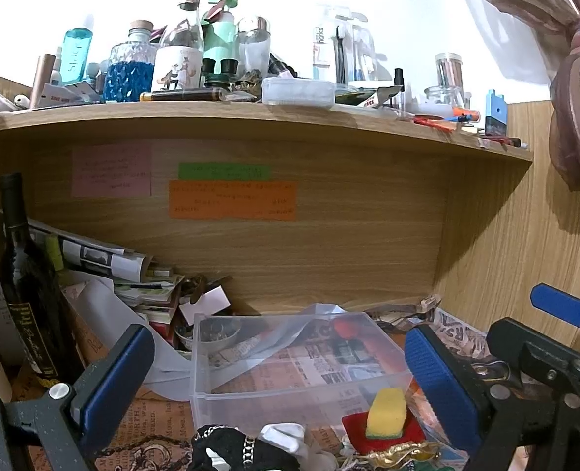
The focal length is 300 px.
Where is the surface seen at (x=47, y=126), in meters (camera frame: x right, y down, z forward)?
(-0.249, -0.115, 0.221)

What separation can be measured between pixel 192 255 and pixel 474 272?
503mm

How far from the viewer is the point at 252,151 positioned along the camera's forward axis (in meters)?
0.47

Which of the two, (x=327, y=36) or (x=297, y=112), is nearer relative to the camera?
(x=297, y=112)

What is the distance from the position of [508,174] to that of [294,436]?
481mm

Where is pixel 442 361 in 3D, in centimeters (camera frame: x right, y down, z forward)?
(4.9, 3.9, 8.1)

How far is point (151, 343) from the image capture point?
0.319 ft

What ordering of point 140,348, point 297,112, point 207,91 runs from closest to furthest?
1. point 140,348
2. point 207,91
3. point 297,112

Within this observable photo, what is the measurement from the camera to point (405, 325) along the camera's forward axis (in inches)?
22.69

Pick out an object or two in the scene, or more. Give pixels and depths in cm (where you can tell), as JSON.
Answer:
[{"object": "yellow sponge", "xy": [386, 412], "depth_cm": 23.4}, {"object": "clear plastic bin", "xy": [201, 395]}, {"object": "gold ornament", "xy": [397, 451], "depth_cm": 21.2}, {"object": "cream cloth", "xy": [314, 454], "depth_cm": 21.0}, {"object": "dark wine bottle", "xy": [29, 297], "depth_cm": 22.0}, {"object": "cluttered shelf", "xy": [230, 121], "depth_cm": 26.8}]

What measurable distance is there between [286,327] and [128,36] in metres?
0.45

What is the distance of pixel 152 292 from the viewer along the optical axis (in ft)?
1.20

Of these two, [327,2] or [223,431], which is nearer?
[223,431]

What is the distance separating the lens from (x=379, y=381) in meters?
0.29

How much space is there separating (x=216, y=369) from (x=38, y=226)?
1.035ft

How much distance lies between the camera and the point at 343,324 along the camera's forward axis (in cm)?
45.5

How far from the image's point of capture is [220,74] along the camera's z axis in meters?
0.30

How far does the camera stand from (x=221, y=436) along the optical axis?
0.592 feet
